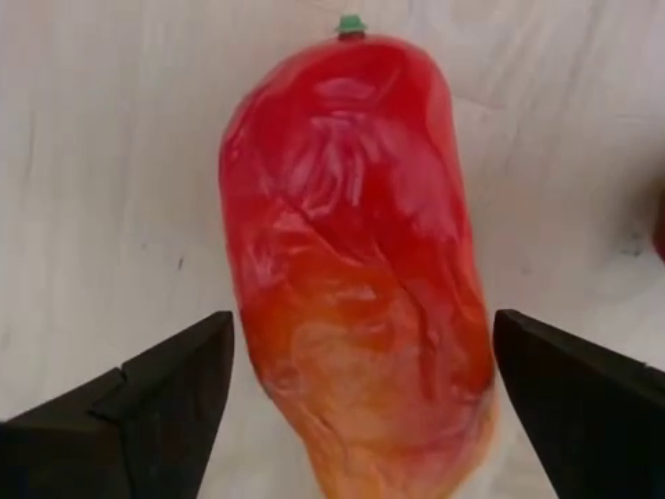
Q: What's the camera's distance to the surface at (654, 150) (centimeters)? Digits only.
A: 12.1
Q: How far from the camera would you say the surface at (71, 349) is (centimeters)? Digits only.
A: 13.9
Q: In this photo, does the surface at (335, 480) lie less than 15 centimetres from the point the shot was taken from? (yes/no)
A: yes
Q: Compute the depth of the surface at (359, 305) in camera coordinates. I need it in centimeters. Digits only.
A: 8.5
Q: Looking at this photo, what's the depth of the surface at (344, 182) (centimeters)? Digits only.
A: 8.1
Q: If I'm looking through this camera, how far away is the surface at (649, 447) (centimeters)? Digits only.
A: 6.3
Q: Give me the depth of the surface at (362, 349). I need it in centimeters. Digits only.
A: 8.7
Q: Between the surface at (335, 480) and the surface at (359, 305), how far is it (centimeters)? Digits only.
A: 4.4
